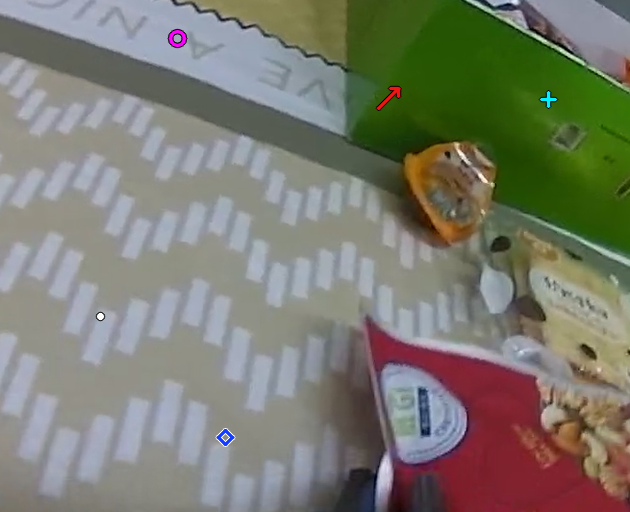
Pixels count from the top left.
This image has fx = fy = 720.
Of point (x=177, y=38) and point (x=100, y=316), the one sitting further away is point (x=177, y=38).
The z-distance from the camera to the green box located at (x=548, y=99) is 0.25 meters.
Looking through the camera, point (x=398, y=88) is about 0.25 meters away.
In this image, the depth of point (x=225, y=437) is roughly 0.16 meters.
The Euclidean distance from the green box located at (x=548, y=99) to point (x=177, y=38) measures 0.14 meters.
